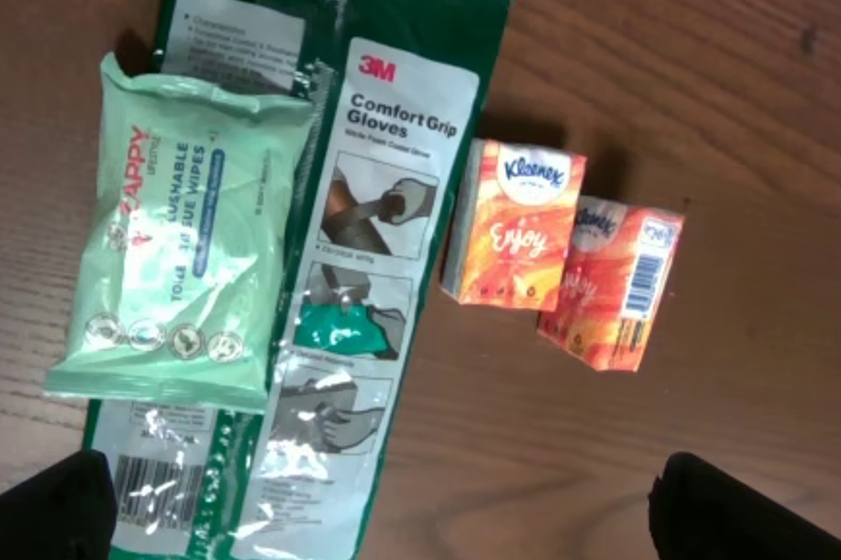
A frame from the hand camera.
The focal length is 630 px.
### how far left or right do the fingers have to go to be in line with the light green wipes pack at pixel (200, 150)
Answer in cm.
6.4 centimeters to the left

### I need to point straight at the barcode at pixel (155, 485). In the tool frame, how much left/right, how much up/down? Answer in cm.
9.7 centimeters to the left, then 13.3 centimeters down

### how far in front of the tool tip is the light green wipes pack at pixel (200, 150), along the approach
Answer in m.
0.150 meters

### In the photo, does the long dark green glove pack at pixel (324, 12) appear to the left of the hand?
Yes

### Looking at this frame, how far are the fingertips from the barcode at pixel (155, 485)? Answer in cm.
21.0 centimeters

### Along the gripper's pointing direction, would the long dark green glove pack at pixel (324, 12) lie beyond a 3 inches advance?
Yes

